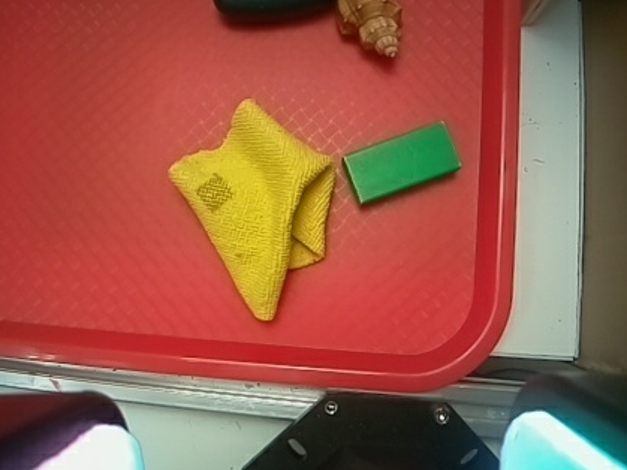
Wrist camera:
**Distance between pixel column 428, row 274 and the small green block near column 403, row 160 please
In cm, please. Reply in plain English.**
Looks like 6.8 cm.

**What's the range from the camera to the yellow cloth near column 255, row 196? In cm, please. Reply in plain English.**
The camera is 27.1 cm from the yellow cloth near column 255, row 196.

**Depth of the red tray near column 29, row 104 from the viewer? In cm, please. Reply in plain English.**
About 29.9 cm from the camera.

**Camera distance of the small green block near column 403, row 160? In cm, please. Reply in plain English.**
Roughly 28.3 cm.

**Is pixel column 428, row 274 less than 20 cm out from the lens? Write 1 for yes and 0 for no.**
0

